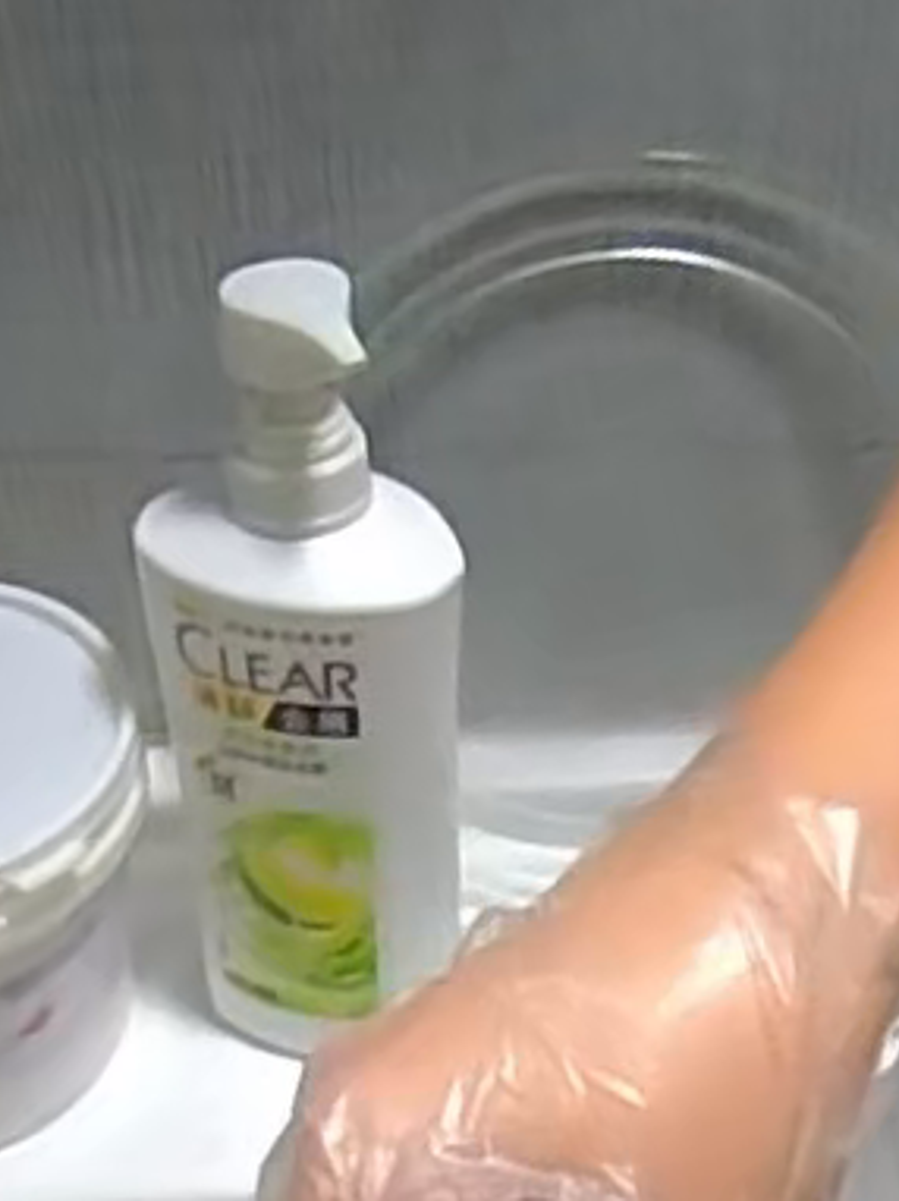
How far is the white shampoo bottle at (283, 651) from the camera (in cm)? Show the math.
Endpoints: (247, 265), (374, 1011)
Physical size ≈ 20.8 cm
Size in the image = √((374 - 247)² + (1011 - 265)²) = 757 px
Focal length ≈ 1910 px
Depth = focal length × physical size / size in the image = 1910 × 20.8 / 757 = 52.5 cm
